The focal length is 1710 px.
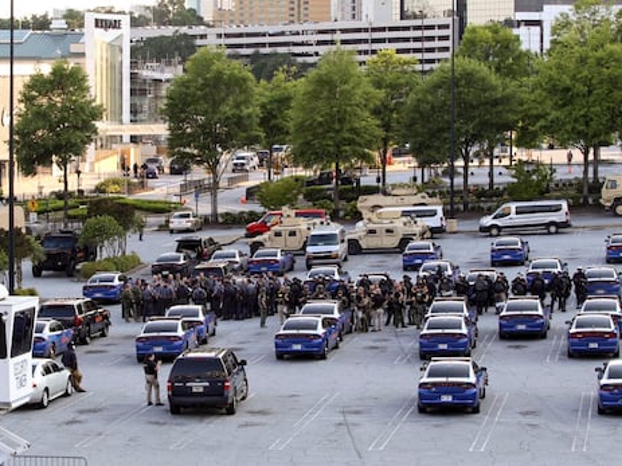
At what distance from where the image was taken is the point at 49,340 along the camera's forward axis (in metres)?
46.3

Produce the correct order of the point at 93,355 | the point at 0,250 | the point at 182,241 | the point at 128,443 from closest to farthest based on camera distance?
the point at 128,443
the point at 93,355
the point at 0,250
the point at 182,241

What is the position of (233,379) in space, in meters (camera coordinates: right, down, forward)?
(-1.76, 3.32, 38.69)

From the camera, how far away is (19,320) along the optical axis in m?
28.3

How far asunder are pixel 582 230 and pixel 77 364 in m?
42.0

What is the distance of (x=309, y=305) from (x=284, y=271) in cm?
1808

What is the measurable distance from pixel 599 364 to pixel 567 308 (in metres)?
11.3

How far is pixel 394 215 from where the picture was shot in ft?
252

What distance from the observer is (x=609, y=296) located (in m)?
50.6

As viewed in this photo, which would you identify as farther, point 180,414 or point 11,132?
point 11,132

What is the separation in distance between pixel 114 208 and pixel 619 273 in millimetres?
25324

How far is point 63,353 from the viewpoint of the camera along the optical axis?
4537 cm

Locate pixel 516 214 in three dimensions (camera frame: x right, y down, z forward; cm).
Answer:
(947, -87, 7896)

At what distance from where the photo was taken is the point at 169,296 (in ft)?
183

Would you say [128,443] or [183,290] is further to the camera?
[183,290]

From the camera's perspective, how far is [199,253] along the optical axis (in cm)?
7298

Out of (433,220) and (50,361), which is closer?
(50,361)

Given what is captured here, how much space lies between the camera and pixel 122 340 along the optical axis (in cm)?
5152

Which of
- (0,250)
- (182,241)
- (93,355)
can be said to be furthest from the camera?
(182,241)

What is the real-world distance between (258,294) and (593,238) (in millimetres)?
25393

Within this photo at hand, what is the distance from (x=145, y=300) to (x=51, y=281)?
13575mm

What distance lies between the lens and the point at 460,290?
55331mm

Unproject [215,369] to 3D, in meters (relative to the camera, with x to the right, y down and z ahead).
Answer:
(-2.13, 3.06, 38.18)
